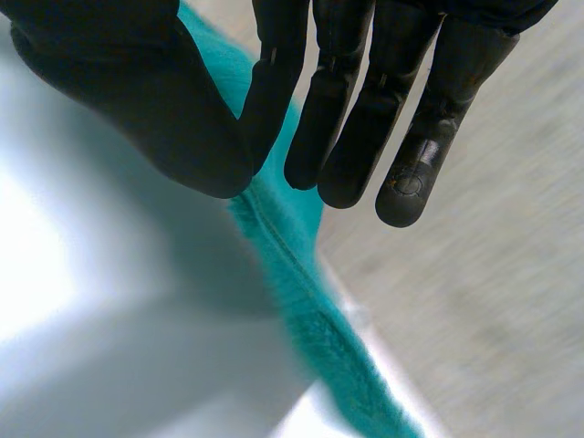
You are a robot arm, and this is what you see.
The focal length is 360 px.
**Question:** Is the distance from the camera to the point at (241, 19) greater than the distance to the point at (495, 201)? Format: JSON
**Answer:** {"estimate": true}

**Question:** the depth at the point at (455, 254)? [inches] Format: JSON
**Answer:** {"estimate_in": 21.6}

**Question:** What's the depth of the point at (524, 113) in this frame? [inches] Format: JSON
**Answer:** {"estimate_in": 20.0}

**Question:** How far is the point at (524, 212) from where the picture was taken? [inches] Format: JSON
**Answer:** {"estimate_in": 20.0}

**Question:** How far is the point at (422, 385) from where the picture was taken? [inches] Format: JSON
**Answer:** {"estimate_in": 22.4}

